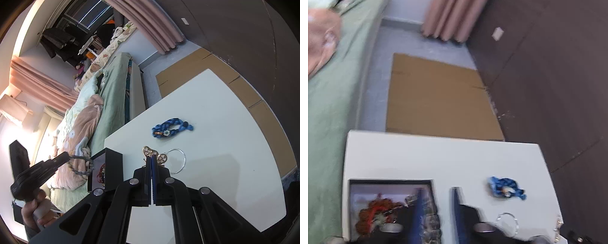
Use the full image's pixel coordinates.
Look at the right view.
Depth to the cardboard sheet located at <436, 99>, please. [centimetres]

Close to 109.6 centimetres.

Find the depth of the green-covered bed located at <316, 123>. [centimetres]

The camera is 25.6 centimetres from the green-covered bed located at <316, 123>.

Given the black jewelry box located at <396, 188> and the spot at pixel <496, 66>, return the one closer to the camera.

The black jewelry box located at <396, 188> is in front.

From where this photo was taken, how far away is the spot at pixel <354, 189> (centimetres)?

Roughly 18.2 centimetres from the viewpoint.

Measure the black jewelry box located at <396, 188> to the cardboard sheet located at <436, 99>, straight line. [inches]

Around 35.9 inches.

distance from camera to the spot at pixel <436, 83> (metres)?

1.196 metres, roughly.

